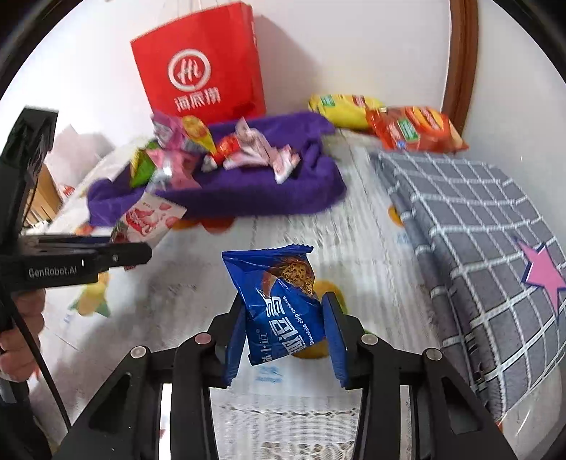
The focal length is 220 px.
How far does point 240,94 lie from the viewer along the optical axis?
34.7 cm

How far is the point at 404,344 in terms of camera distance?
0.417ft

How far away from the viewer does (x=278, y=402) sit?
111mm

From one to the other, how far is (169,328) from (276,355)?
106mm

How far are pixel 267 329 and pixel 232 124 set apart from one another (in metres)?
0.361

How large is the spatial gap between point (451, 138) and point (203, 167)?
16.62 inches

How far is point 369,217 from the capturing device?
217 mm

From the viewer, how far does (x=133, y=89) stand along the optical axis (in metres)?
0.395

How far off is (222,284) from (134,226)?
9.6 centimetres

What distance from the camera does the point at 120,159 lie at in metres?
0.440

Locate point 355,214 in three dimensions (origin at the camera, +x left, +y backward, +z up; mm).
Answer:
(-76, -221, 16)

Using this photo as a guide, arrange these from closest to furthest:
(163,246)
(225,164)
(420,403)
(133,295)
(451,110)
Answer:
(420,403)
(133,295)
(163,246)
(225,164)
(451,110)

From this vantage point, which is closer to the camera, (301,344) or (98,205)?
(301,344)

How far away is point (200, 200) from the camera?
0.221m

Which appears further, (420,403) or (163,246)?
(163,246)

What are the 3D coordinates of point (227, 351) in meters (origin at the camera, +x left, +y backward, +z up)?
(0.020, -0.070, -0.044)

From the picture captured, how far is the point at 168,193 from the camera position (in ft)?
0.723

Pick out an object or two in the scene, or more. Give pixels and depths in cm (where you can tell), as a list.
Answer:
- lace-covered table (196, 308)
- blue cookie packet (282, 304): 10.3 cm
